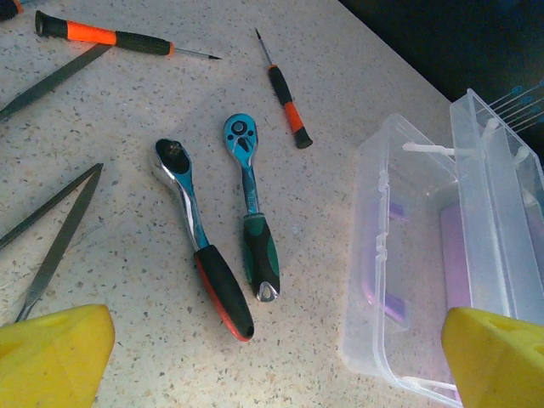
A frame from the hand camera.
Operator: How far is the red-and-black ratchet at pixel <204, 255> from where the picture was taken (centimetres)?
Robot: about 22.0 cm
Operator: If the jaws kept going straight ahead, would they pass within 3.3 cm of the green-handled ratchet at pixel <253, 204>? Write 1 for yes and 0 for no.
Robot: 0
Operator: Looking at the image, how far left or right of the fingertips is the red-and-black ratchet at pixel <204, 255> (centimetres)?
Robot: left: 4.8 cm
Operator: Distance from the jaw tips to the green-handled ratchet at pixel <253, 204> along the approach axis (centimetres)?
Robot: about 15.9 cm
